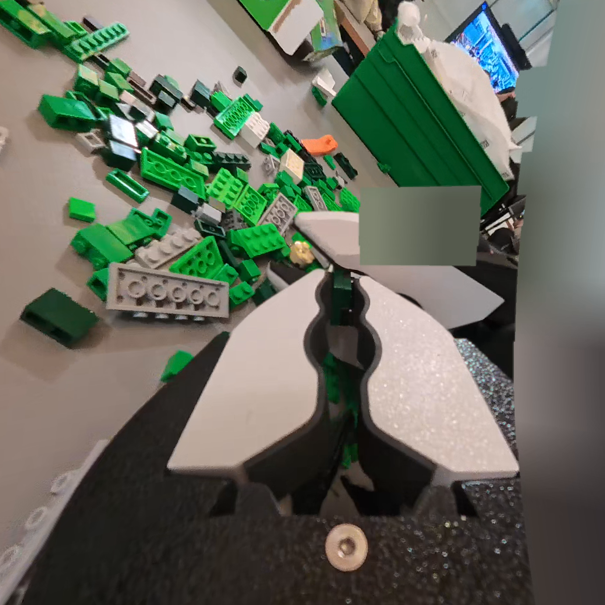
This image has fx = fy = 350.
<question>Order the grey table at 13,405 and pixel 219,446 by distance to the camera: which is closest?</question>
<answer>Pixel 219,446</answer>
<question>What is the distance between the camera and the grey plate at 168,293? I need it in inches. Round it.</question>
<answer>Approx. 6 in</answer>
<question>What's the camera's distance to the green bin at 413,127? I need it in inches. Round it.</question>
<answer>Approx. 19 in</answer>
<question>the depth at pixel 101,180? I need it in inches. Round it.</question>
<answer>Approx. 6 in</answer>
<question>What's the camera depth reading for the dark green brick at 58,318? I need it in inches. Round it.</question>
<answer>Approx. 5 in</answer>
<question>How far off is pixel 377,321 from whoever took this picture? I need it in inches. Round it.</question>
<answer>Approx. 4 in</answer>
